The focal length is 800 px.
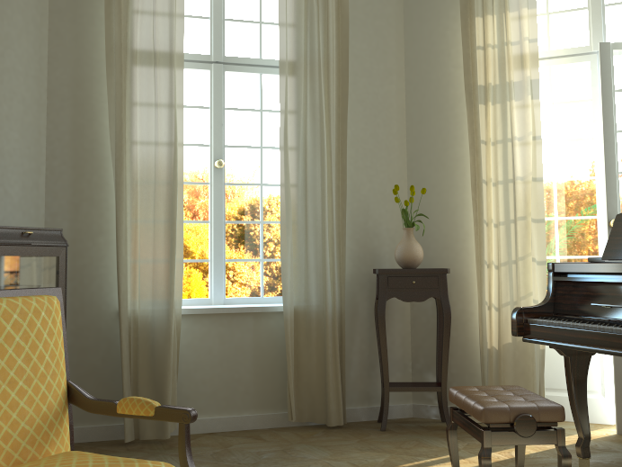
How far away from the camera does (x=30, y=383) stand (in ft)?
8.52

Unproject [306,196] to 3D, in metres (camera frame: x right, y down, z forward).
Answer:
(-0.03, -0.27, 5.73)

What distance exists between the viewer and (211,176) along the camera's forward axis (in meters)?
5.99

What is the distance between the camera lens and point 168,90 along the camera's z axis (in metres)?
5.39

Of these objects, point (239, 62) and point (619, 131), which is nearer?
point (619, 131)

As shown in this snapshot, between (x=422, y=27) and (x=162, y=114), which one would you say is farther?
(x=422, y=27)

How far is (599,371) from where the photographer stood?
231 inches

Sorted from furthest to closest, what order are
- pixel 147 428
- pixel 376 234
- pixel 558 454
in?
1. pixel 376 234
2. pixel 147 428
3. pixel 558 454

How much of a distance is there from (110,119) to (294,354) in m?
2.10

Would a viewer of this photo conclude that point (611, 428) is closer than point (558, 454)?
No

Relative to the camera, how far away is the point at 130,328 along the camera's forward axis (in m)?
5.31

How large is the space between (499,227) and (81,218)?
2.91 m

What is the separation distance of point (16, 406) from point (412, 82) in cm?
441

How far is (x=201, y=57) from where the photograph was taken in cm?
600

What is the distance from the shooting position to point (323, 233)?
226 inches

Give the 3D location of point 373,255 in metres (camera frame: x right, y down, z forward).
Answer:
(0.47, 0.16, 6.08)

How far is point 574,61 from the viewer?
597cm

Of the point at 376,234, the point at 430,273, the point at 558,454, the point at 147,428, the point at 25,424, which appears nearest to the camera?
the point at 25,424

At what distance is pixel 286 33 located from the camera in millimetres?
5726

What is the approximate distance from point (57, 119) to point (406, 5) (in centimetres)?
283

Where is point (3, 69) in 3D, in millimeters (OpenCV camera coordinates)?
(-1961, -1041, 4981)

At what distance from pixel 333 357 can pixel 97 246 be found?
1.82 metres

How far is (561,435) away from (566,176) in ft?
9.79
